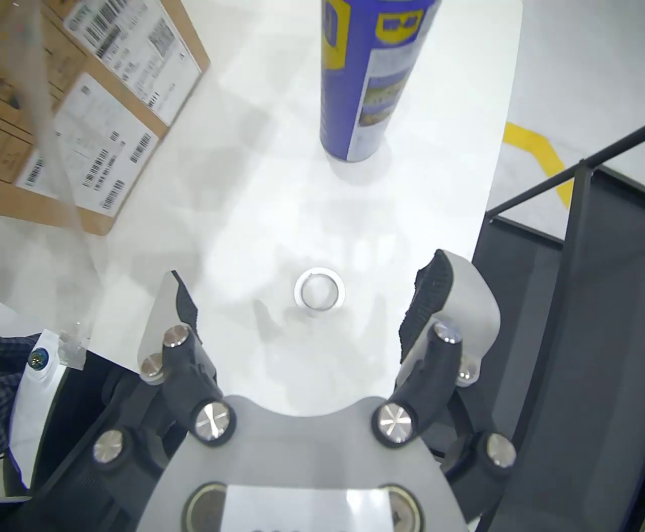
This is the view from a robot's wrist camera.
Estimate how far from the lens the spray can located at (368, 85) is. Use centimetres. 14.7 cm.
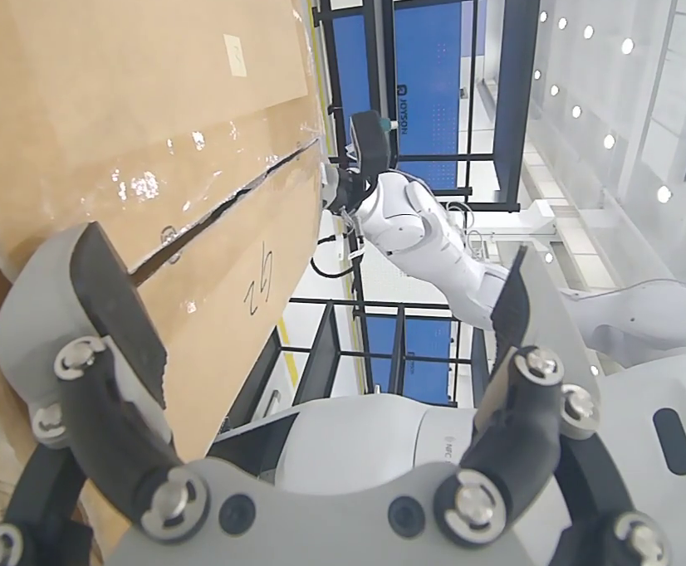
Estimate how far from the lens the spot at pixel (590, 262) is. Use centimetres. 473.7 cm.
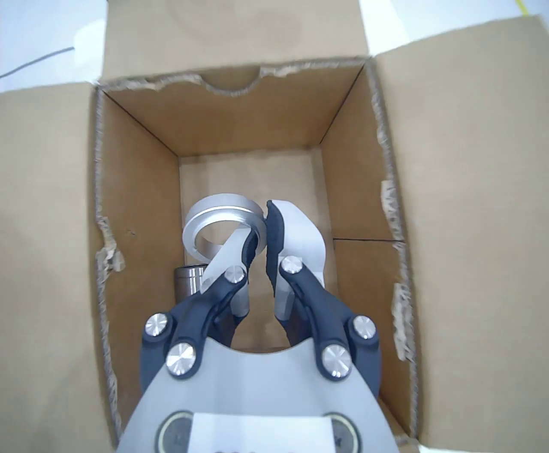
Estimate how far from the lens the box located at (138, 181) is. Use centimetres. 20.4 cm.
